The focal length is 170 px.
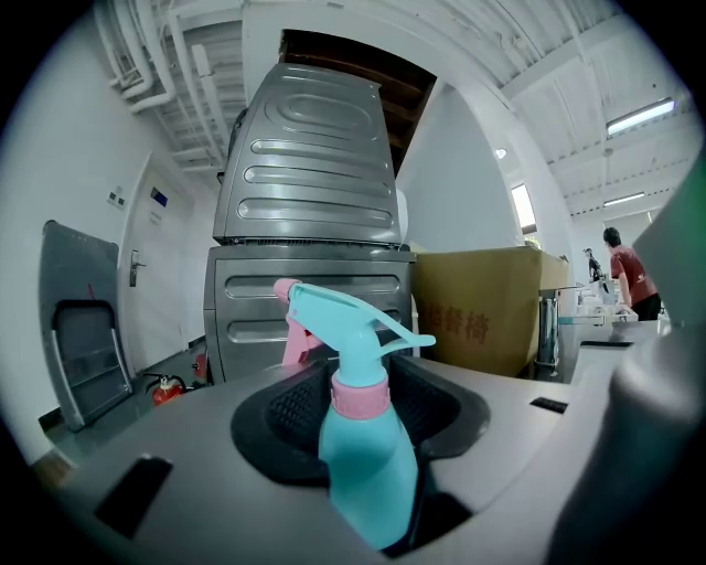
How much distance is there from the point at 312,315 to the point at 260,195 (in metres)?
0.37

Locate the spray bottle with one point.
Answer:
[371, 465]

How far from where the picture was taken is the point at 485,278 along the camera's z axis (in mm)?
409

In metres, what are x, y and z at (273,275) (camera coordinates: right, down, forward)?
(-0.177, -0.009, 0.335)

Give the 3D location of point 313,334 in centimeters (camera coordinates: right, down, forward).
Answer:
(-2.7, 3.6, 10.4)

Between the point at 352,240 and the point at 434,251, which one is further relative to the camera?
the point at 434,251

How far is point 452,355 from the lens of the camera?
1.679 ft

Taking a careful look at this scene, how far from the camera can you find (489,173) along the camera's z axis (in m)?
0.79

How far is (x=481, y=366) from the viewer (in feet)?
1.33

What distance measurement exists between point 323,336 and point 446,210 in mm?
1415

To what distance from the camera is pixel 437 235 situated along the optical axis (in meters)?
1.26

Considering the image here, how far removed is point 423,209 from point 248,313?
1.54 m

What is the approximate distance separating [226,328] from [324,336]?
1.087 ft

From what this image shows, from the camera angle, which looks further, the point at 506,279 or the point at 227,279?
the point at 506,279

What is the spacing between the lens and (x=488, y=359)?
0.39 metres

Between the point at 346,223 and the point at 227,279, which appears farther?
the point at 346,223

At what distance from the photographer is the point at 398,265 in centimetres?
44.2

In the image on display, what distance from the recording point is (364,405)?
7.3cm
